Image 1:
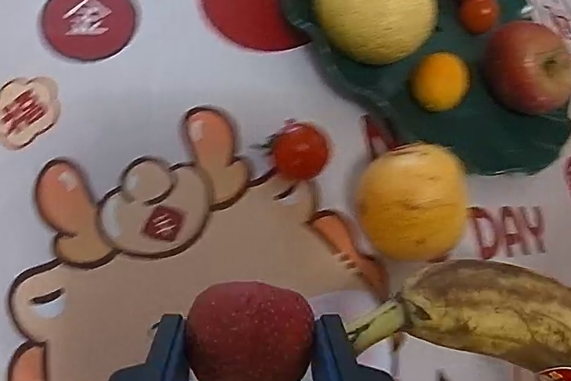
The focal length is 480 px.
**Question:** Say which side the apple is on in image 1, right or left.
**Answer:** right

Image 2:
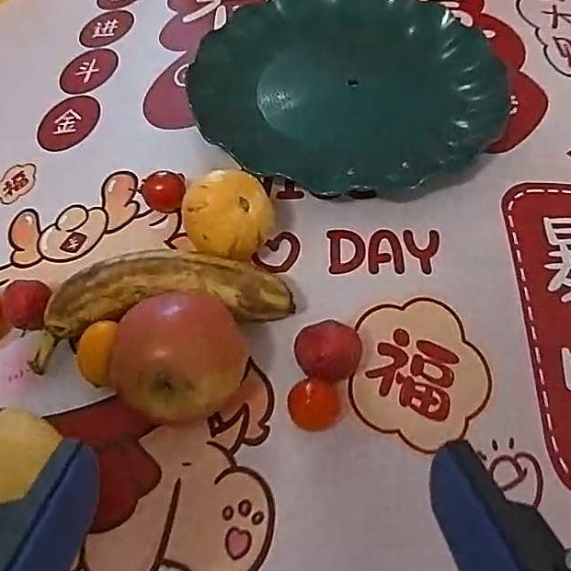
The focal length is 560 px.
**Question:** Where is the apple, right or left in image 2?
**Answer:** left

